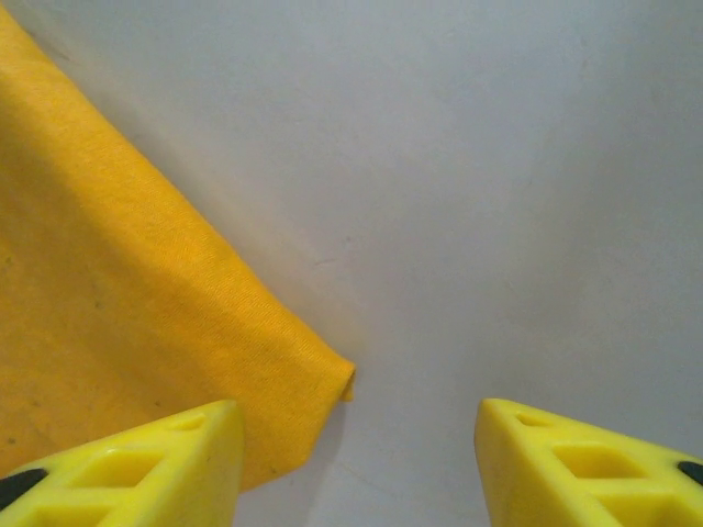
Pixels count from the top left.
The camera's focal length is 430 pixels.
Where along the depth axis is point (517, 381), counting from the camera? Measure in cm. Around 12.0 centimeters.
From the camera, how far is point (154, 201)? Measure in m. Roughly 0.116 meters.
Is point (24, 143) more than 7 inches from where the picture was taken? No
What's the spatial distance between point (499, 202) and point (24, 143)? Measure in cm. Roughly 12.6 centimeters in a straight line.
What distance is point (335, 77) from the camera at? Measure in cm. Looks like 10.5 centimeters.
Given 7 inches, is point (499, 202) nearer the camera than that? Yes
